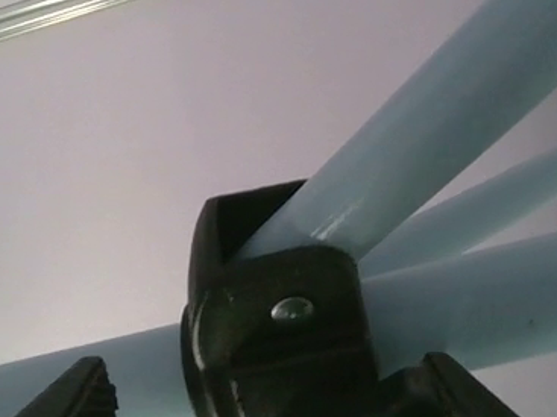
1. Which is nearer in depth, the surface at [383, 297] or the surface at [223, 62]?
surface at [383, 297]
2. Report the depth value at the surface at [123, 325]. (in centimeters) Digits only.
74.5
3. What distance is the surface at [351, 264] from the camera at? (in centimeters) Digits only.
9.5
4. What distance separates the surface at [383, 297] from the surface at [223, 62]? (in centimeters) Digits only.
68.6
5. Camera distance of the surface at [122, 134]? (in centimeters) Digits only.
77.1
